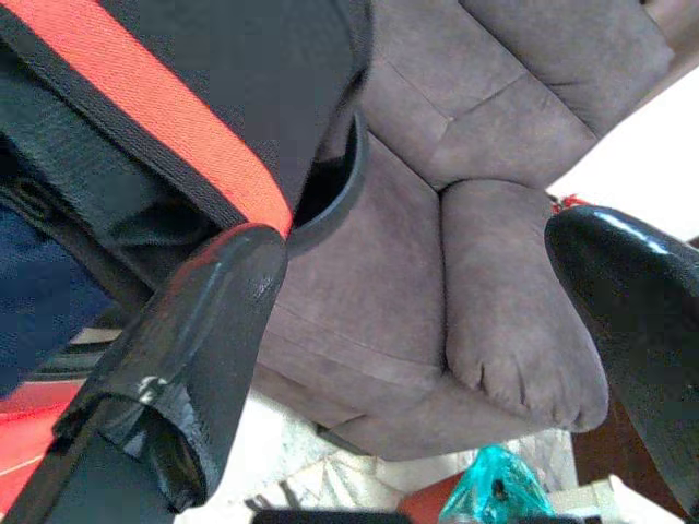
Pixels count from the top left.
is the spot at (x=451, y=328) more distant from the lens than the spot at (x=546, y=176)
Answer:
no
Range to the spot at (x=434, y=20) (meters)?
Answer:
0.859
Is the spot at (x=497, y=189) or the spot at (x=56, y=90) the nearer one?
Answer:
spot at (x=56, y=90)
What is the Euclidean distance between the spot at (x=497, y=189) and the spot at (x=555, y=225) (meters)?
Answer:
0.922
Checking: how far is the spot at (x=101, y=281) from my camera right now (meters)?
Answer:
0.093
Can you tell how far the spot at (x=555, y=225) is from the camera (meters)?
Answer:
0.102
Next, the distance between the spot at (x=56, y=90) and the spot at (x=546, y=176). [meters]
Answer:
1.075
